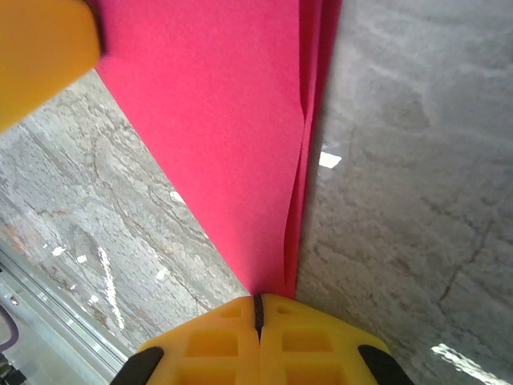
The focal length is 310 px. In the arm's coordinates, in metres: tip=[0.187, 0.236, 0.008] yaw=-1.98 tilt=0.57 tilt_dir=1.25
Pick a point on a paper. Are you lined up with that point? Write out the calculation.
Paper: pixel (218, 86)
Going straight down, the gripper lands at: (264, 307)
Offset right in the image ≈ -0.009 m
Offset up in the image ≈ 0.064 m
Image right, in the arm's axes = (cos(yaw), sin(yaw)) = (cos(-1.98), sin(-1.98)) = (-0.398, -0.917)
Image up, in the arm's axes = (-sin(yaw), cos(yaw)) = (0.917, -0.398)
Move = offset right * image right + offset up * image up = -0.009 * (-0.398, -0.917) + 0.064 * (0.917, -0.398) = (0.062, -0.017) m
New position = tip + move = (0.187, 0.236) + (0.062, -0.017) = (0.249, 0.219) m
Distance to move = sqrt(0.062^2 + (-0.017)^2) = 0.064 m
Lined up (within 0.02 m)? 0.064 >= 0.02, so no
